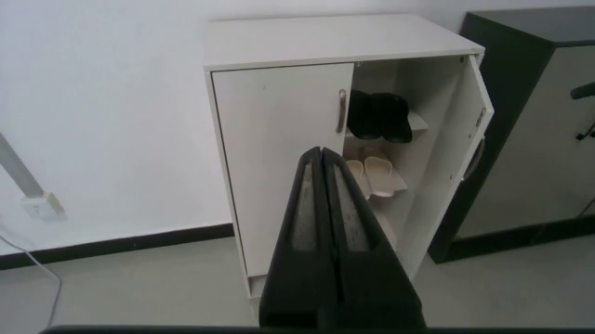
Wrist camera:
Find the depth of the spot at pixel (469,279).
1016 mm
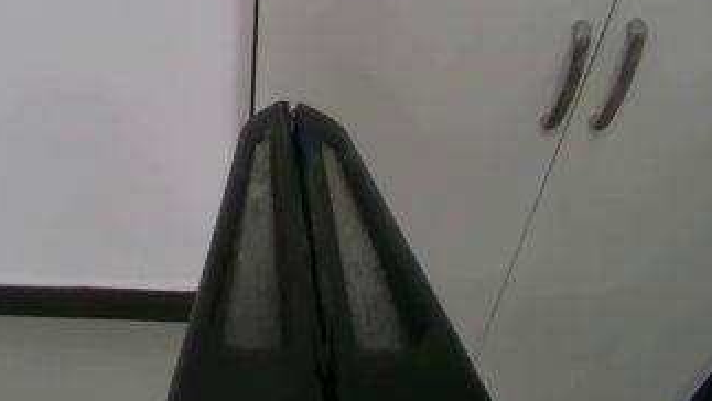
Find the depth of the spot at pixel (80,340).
1025 mm
